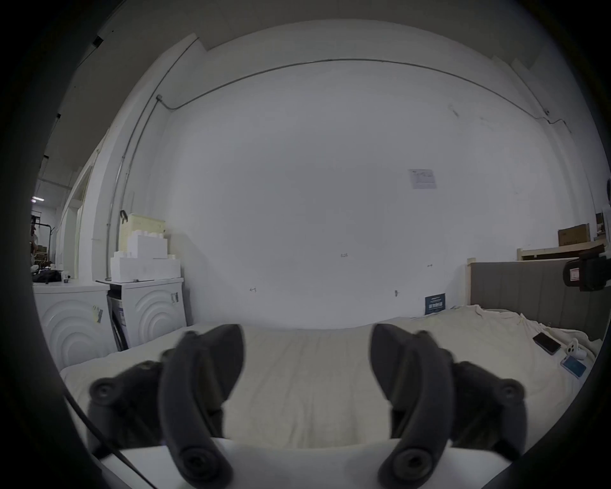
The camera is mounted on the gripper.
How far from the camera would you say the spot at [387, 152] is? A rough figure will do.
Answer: 116cm
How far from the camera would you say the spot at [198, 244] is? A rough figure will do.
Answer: 133cm
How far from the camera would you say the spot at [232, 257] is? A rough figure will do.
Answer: 127cm
